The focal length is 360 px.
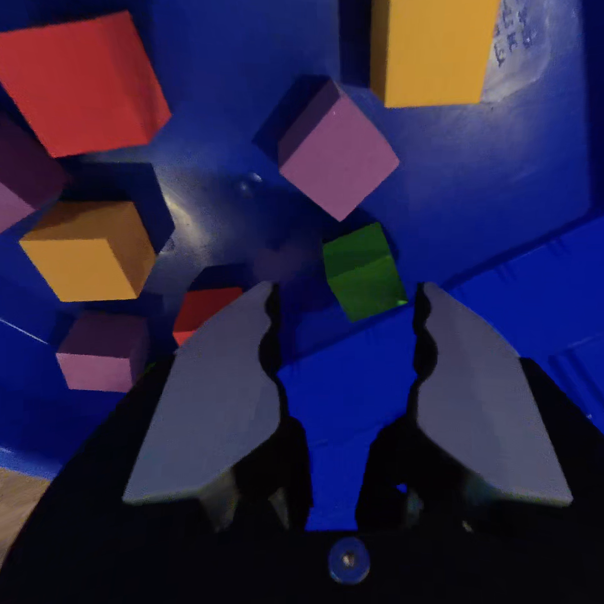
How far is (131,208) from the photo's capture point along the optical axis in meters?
0.138

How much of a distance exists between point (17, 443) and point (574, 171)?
24.7cm

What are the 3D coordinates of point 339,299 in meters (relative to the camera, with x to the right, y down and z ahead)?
(0.016, -0.001, 0.137)

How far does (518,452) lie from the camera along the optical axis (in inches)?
2.49

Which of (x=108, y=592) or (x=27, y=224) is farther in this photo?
(x=27, y=224)

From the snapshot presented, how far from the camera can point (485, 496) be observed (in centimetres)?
5.8

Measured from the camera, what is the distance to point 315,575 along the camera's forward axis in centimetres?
4.8

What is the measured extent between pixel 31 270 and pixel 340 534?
0.161 m

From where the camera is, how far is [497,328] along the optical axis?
0.463ft

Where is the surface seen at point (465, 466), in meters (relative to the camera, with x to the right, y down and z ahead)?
(0.030, 0.030, 0.062)

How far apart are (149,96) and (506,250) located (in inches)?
5.63

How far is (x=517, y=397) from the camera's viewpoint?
2.94 inches

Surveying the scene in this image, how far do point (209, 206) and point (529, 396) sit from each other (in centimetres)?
12.1

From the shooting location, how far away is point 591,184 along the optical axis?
13.0 cm

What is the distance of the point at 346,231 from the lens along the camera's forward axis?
0.481ft

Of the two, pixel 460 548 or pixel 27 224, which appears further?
pixel 27 224

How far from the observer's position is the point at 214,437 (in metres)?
0.074

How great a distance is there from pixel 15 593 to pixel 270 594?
36 mm

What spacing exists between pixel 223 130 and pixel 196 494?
0.347ft

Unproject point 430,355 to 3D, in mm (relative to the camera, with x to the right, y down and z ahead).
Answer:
(35, 15, 93)
